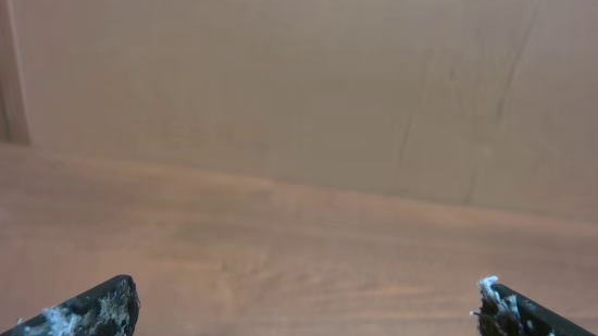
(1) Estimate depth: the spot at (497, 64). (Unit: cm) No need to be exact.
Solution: ~56 cm.
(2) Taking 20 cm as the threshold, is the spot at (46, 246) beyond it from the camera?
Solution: Yep.
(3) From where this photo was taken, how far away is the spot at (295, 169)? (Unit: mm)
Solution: ~648 mm.
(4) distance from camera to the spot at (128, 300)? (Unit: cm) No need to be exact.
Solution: ~9 cm.
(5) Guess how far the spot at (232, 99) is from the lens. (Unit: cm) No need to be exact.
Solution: ~61 cm.
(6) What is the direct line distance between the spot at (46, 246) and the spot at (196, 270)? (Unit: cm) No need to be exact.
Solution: ~18 cm.
